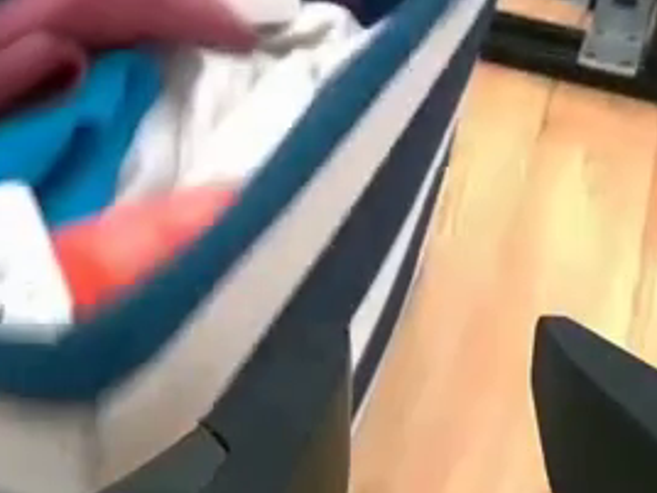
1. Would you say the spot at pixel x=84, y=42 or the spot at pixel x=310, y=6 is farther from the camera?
The spot at pixel x=310, y=6
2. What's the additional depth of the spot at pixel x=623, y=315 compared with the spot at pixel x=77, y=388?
37.0 cm
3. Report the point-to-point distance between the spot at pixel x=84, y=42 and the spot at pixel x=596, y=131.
47.4 cm
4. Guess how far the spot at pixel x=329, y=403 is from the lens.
8.2 cm
